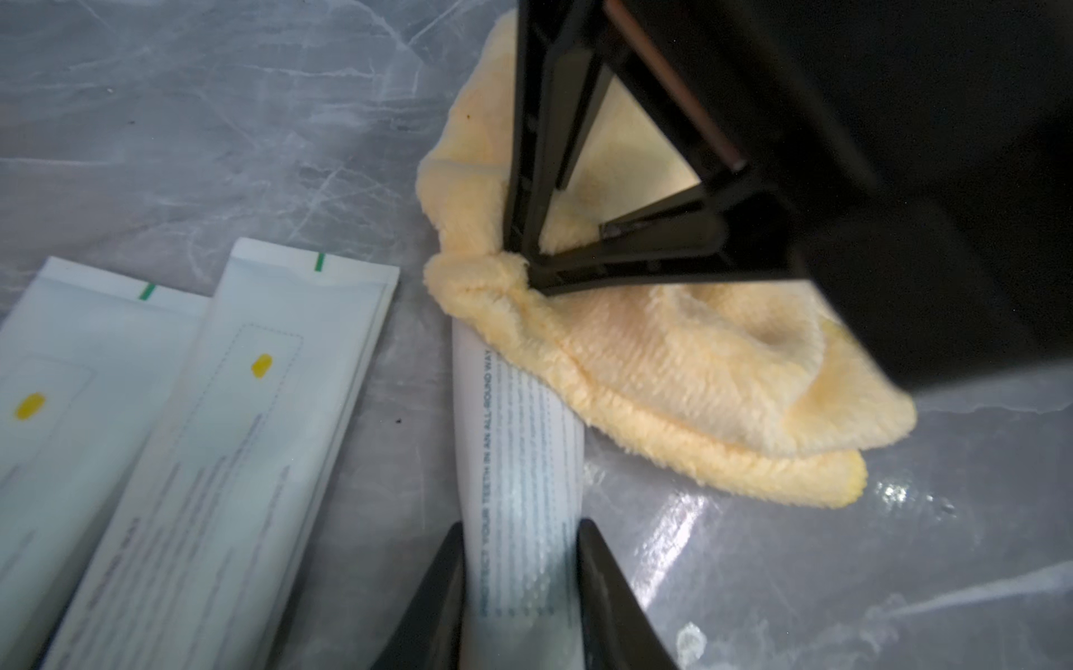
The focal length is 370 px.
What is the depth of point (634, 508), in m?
0.109
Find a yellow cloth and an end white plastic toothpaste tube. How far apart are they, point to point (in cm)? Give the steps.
Yellow cloth: at (724, 378), depth ≈ 9.8 cm
End white plastic toothpaste tube: at (520, 434), depth ≈ 9.3 cm
Gap in the image plane ≈ 5.5 cm
Depth gap = 9.8 - 9.3 = 0.5 cm
Straight-line distance = sqrt(gap in the image plane^2 + depth gap^2) = sqrt(5.5^2 + 0.5^2) = 5.5 cm
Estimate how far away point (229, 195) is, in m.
0.123
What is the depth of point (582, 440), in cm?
10.2
